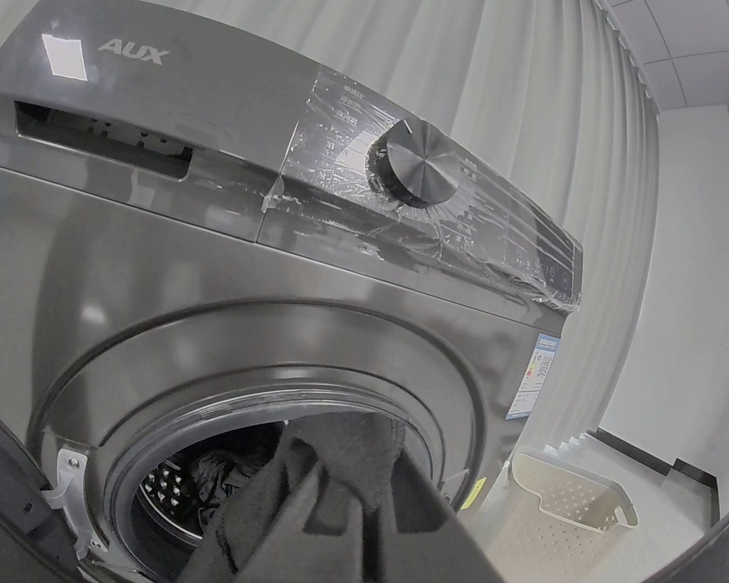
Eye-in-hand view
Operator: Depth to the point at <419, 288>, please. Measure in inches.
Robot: About 8.0 inches.
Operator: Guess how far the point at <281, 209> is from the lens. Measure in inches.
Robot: Maybe 5.9 inches.
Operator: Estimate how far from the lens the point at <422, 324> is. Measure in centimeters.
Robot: The point at <422, 324> sits about 21.3 centimeters away.
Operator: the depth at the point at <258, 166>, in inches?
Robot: It's 5.3 inches away.
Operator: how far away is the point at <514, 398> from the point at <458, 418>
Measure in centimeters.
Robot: Just about 8.5 centimeters.
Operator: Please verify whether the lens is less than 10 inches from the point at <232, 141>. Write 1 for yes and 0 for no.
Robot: 1
